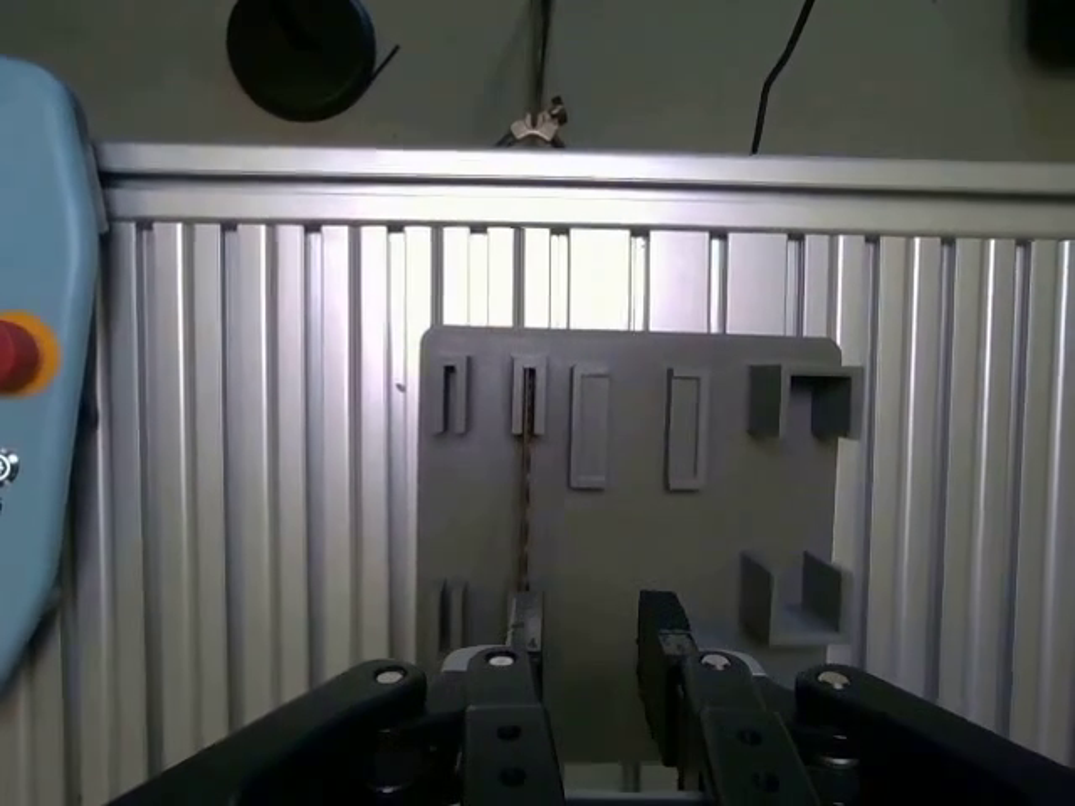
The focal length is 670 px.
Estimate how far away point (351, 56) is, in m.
1.045
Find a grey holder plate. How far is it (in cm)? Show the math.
Pixel: (684, 471)
Edges: (629, 760), (642, 335)
Size in pixels = sqrt((642 - 629)^2 + (760 - 335)^2) = 425 px
Physical size: about 21.4 cm
Depth = focal length * physical size / size in pixels = 670 * 21.4 / 425 = 33.7 cm
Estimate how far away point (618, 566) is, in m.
0.325
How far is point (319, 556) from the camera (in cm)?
32.5
